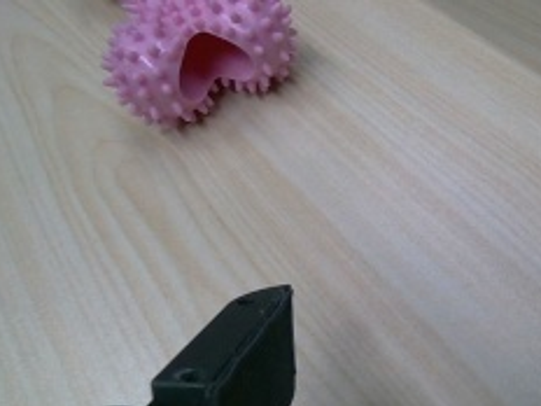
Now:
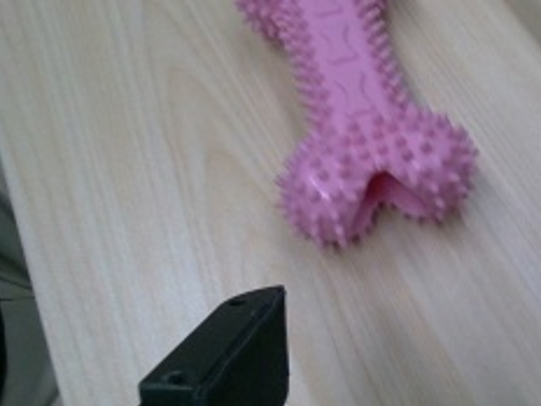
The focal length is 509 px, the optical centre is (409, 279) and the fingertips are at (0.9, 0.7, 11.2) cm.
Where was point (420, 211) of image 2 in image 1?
[253, 72]
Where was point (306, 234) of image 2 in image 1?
[139, 106]
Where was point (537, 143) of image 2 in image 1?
[360, 17]
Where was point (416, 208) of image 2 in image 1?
[249, 73]
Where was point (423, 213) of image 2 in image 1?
[256, 74]
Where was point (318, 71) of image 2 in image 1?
out of view
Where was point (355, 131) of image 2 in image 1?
[168, 5]
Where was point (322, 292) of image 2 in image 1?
[173, 170]
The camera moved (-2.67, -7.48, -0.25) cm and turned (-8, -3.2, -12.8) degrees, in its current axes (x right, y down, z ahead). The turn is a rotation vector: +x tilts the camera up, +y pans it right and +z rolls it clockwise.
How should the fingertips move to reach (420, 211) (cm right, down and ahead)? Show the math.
Same point in image 1: (253, 72)
Lens distortion: small
Without the rotation = (253, 72) rotated by (8, 3.2, 12.8) degrees = (334, -41)
Disparity in y = -41 − 211 = -252 px
Pixels from centre = -41 − 279 = -320 px
Depth = (focal length × move down − pixels from centre × move ahead) ÷ disparity = (509 × (-7.48) − (-320) × (-0.25)) ÷ (-252) = (-3807.32 − 80) ÷ (-252) = -3887.32 ÷ (-252) = 15.4 cm
Right of the camera = (x − centre x) × depth ÷ focal length = (420 − 409) × 15.4 ÷ 509 = 0.3 cm
Down from the camera = (y − centre y) × depth ÷ focal length = (211 − 279) × 15.4 ÷ 509 = -2.1 cm
From the fingertips = (right, down, depth) − fingertips = (0.3, -2.1, 15.4) − (0.9, 0.7, 11.2) = (-0.6, -2.8, 4.2) cm
Is that point where the fingertips would close? no
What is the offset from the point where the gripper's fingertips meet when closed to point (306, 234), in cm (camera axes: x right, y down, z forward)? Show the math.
Same point in image 1: (139, 106)
Lens distortion: small
Without the rotation = (139, 106) rotated by (8, 3.2, 12.8) degrees = (212, -28)
Disparity in y = -28 − 234 = -262 px
Pixels from centre = -28 − 279 = -307 px
Depth = (focal length × move down − pixels from centre × move ahead) ÷ disparity = (509 × (-7.48) − (-307) × (-0.25)) ÷ (-262) = (-3807.32 − 76.75) ÷ (-262) = -3884.07 ÷ (-262) = 14.8 cm
Right of the camera = (x − centre x) × depth ÷ focal length = (306 − 409) × 14.8 ÷ 509 = -3.0 cm
Down from the camera = (y − centre y) × depth ÷ focal length = (234 − 279) × 14.8 ÷ 509 = -1.3 cm
From the fingertips = (right, down, depth) − fingertips = (-3.0, -1.3, 14.8) − (0.9, 0.7, 11.2) = (-3.9, -2.0, 3.6) cm
Is that point where the fingertips would close? no
